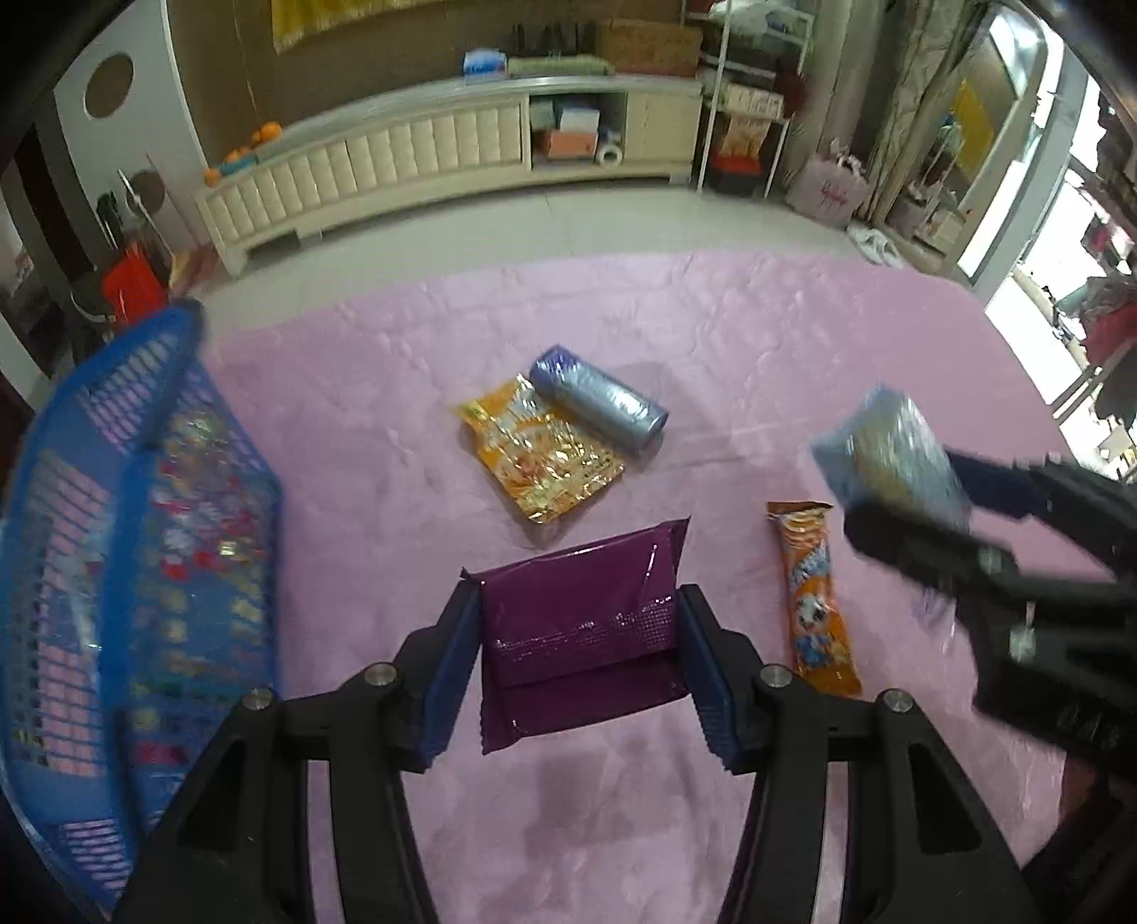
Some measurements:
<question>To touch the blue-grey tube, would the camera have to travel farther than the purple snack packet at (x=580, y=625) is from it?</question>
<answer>yes</answer>
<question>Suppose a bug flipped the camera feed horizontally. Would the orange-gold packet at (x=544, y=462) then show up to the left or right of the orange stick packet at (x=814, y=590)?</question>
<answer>right</answer>
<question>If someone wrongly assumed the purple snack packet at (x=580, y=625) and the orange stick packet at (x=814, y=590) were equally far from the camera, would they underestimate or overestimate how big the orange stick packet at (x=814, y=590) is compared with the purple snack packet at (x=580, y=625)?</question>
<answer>underestimate</answer>
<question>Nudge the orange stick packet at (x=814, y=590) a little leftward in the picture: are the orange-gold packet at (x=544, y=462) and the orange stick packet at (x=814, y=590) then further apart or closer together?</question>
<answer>closer together</answer>
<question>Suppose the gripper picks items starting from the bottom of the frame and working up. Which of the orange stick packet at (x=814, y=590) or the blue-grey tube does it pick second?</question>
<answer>the blue-grey tube</answer>
